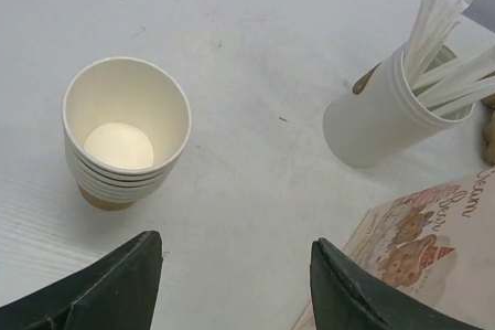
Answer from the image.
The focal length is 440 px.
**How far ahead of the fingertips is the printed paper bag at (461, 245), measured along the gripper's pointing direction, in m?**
0.11 metres

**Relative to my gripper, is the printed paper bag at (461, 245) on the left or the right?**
right

